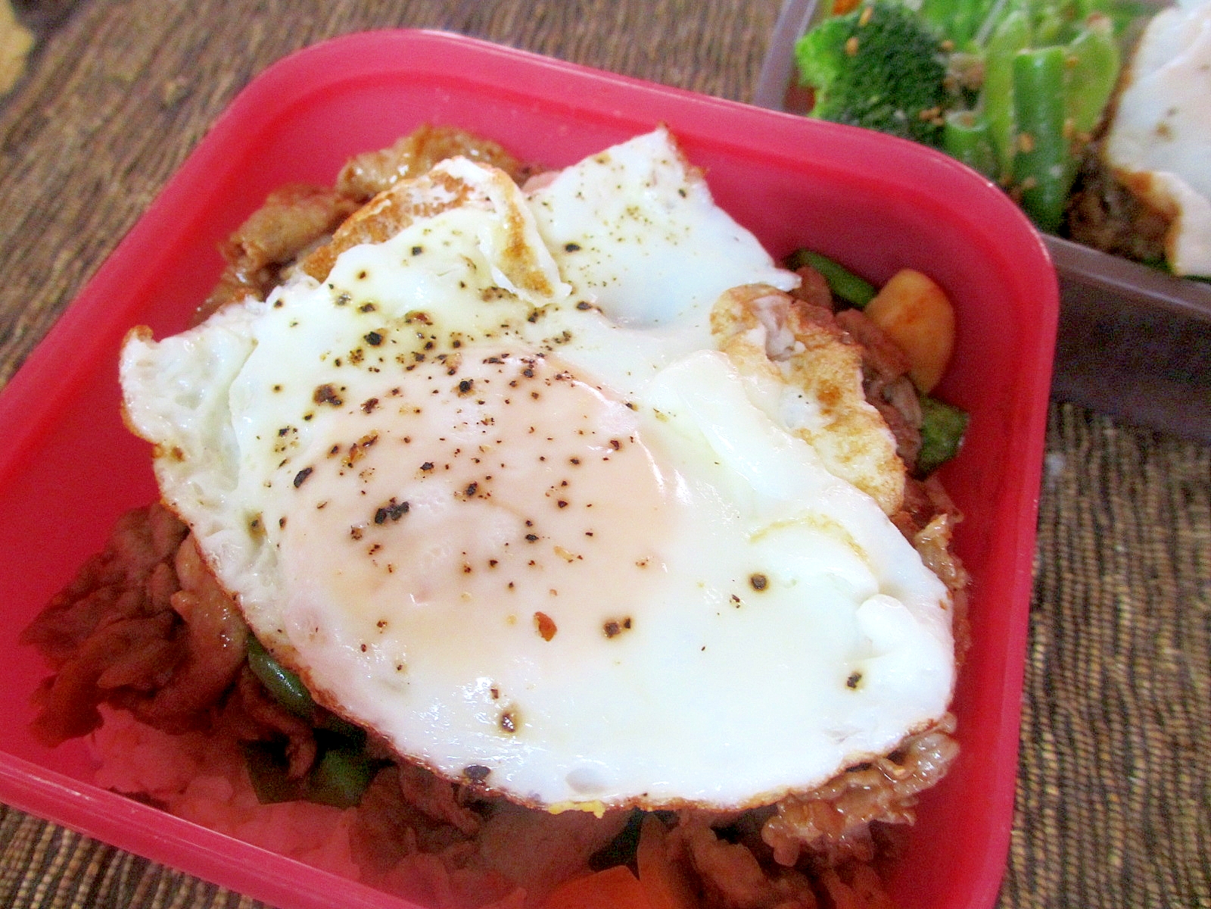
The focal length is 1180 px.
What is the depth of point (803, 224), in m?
0.185
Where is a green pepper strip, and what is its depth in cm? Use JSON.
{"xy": [1041, 136], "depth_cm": 18.4}
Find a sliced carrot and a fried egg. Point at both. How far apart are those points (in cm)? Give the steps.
Sliced carrot: pixel (917, 324), depth ~ 17.5 cm
Fried egg: pixel (557, 492), depth ~ 14.2 cm
Offset in the image plane ~ 5.7 cm
Depth offset = 17.5 - 14.2 = 3.3 cm
Straight-line distance = sqrt(offset in the image plane**2 + depth offset**2) = sqrt(5.7**2 + 3.3**2) = 6.6 cm
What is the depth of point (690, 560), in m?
0.140
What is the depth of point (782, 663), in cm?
13.8
